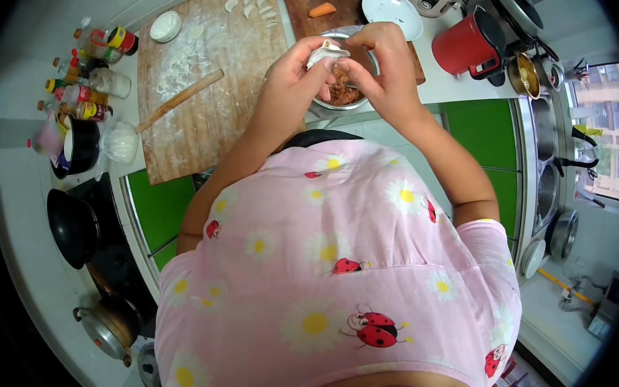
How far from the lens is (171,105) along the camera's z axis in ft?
1.552

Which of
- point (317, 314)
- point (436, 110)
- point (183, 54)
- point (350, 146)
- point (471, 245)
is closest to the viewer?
point (317, 314)

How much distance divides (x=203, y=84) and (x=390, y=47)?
48.4 cm

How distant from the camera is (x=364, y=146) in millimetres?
339

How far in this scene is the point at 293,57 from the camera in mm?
191

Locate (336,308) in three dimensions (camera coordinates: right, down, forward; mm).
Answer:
(21, 90, 156)

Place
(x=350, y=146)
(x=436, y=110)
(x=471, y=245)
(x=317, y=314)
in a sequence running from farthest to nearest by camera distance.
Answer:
1. (x=436, y=110)
2. (x=350, y=146)
3. (x=471, y=245)
4. (x=317, y=314)

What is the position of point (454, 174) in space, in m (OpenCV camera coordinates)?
(0.204, -0.022, 0.263)

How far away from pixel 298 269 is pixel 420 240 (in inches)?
5.00

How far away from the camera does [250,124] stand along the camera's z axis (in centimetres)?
23.0

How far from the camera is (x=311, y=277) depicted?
0.600 ft

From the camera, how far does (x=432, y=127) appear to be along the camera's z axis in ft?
0.819

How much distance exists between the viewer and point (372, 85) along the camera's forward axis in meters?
0.203

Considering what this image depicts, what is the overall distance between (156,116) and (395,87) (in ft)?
1.931

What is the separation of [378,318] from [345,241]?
0.286 ft

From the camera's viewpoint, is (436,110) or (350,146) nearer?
(350,146)

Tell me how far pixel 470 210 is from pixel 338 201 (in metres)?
0.224

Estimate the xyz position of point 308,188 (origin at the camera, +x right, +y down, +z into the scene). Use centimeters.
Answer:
(-0.2, -0.6, 26.9)

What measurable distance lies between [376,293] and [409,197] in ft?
0.420

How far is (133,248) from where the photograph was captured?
22.47 inches

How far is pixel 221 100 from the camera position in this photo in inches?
19.85

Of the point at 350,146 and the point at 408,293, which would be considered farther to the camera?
the point at 350,146
